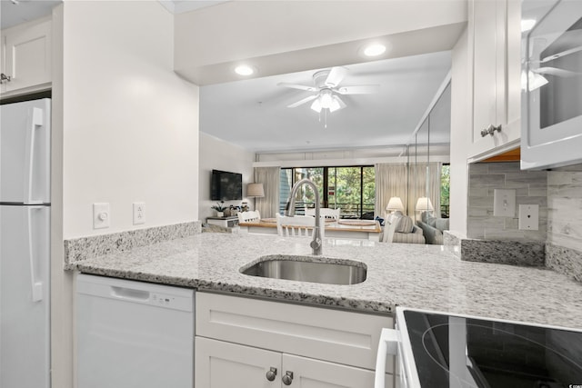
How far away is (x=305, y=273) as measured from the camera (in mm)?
1441

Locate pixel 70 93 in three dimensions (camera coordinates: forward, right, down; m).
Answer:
(1.18, -0.93, -0.43)

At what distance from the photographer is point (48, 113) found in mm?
1171

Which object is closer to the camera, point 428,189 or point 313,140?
point 428,189

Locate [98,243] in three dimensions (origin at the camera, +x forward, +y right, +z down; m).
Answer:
(1.30, -0.89, 0.23)

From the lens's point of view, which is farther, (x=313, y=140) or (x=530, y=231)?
(x=313, y=140)

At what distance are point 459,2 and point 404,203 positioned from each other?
582cm

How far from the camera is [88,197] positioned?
126cm

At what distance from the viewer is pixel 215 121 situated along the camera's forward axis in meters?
4.62

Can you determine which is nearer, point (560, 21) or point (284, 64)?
point (560, 21)

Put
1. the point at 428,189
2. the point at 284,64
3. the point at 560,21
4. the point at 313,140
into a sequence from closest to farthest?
the point at 560,21 < the point at 284,64 < the point at 428,189 < the point at 313,140

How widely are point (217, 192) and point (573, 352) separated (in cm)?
560

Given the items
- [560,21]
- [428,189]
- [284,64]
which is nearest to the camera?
[560,21]

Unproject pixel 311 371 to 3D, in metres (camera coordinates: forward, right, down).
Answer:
(0.86, 0.06, 0.55)

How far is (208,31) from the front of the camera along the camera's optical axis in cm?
159

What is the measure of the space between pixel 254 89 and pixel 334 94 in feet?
3.05

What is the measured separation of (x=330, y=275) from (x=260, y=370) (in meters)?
0.59

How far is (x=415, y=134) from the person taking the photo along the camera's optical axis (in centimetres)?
496

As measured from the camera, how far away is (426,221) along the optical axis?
3.30m

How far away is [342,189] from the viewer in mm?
7406

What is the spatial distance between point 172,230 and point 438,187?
2.16 meters

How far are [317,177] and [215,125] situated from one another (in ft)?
11.1

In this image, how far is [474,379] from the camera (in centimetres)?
51
